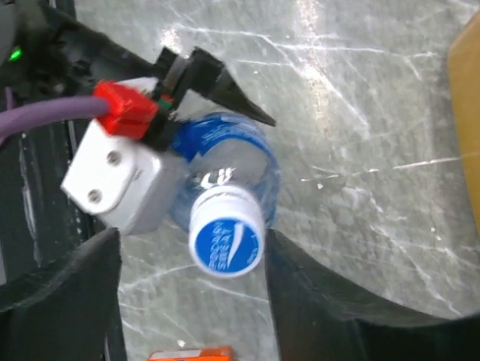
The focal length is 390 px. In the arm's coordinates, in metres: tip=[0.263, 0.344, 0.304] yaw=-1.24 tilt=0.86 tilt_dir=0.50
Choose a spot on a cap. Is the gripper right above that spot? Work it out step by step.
Cap: pixel (228, 229)
Where the gripper would land: (191, 238)
Gap right in the picture ≈ 0.014 m
Gap up in the picture ≈ 0.004 m
Picture right, in the arm's axes = (cos(yaw), sin(yaw)) = (cos(-1.24), sin(-1.24)) = (0.325, -0.946)
Picture up, in the arm's axes = (-sin(yaw), cos(yaw)) = (0.946, 0.325)
Move = gap right × picture right + gap up × picture up = 0.014 × (0.325, -0.946) + 0.004 × (0.946, 0.325) = (0.008, -0.012) m
Goal = tip + move = (0.263, 0.344) + (0.008, -0.012) = (0.271, 0.332) m
Distance to move = √(0.008² + (-0.012)²) = 0.014 m
Lined up (within 0.02 m)? 0.014 < 0.02, so yes
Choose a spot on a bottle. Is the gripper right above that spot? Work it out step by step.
Bottle: pixel (225, 203)
Where the gripper would land: (191, 238)
Gap right in the picture ≈ 0.012 m
Gap up in the picture ≈ 0.013 m
Picture right, in the arm's axes = (cos(yaw), sin(yaw)) = (cos(-1.24), sin(-1.24)) = (0.325, -0.946)
Picture up, in the arm's axes = (-sin(yaw), cos(yaw)) = (0.946, 0.325)
Move = gap right × picture right + gap up × picture up = 0.012 × (0.325, -0.946) + 0.013 × (0.946, 0.325) = (0.016, -0.007) m
Goal = tip + move = (0.263, 0.344) + (0.016, -0.007) = (0.279, 0.337) m
Distance to move = √(0.016² + (-0.007)²) = 0.017 m
Lined up (within 0.02 m)? 0.017 < 0.02, so yes
